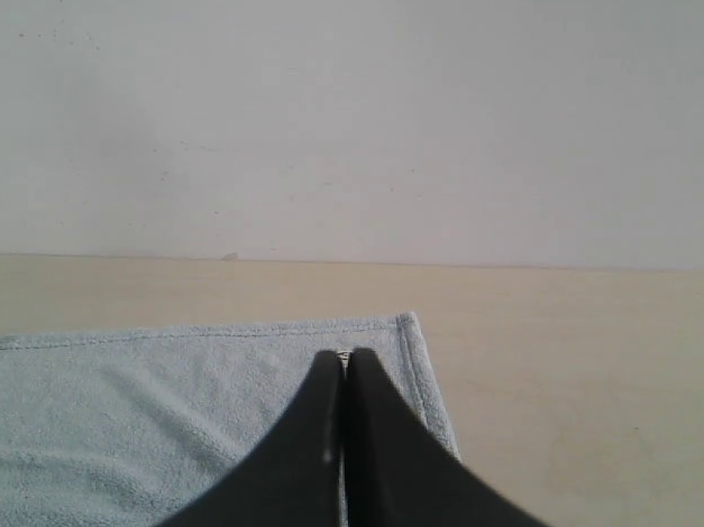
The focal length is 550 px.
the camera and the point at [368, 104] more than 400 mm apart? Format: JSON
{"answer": true}
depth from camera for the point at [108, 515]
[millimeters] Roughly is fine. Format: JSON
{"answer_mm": 364}
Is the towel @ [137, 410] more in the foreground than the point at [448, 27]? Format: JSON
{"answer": true}
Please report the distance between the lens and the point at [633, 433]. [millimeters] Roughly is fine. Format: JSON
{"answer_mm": 428}
